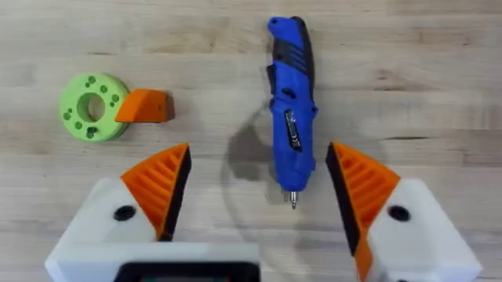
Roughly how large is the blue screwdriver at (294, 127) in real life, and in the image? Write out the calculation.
Actual size: about 19.9 cm
Endpoints: (287, 17), (299, 191)
Size in the image = sqrt((299 - 287)^2 + (191 - 17)^2) = 174 px
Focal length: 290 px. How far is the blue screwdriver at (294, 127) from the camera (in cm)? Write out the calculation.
Distance from the camera = focal length * actual size / size in the image = 290 * 19.9 / 174 = 33.2 cm
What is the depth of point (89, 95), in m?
0.368
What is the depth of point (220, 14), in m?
0.364
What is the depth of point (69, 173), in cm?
38.9
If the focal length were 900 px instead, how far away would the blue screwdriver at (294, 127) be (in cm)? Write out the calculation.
Distance from the camera = focal length * actual size / size in the image = 900 * 19.9 / 174 = 102.9 cm
